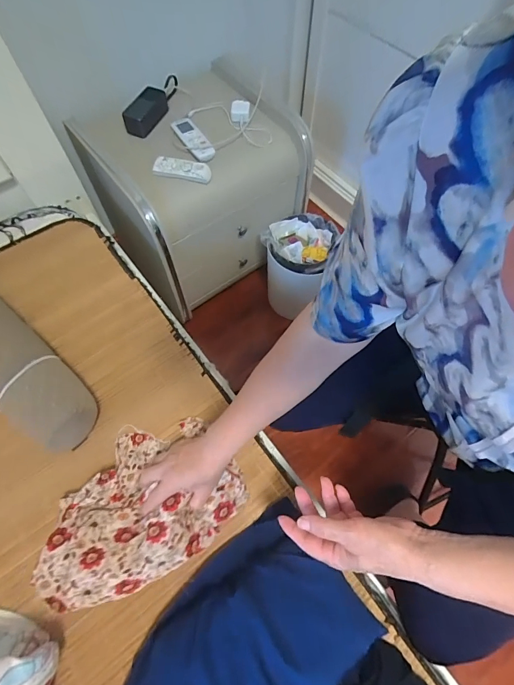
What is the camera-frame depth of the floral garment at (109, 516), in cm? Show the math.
Edge pixels: (169, 444), (37, 593)
True span parallel to the image plane ≈ 29.0 cm
Span in pixels = √((169 - 37)² + (593 - 444)²) = 199 px
Focal length ≈ 350 px
Distance = focal length · true span / span in pixels = 350 · 29.0 / 199 = 51.0 cm
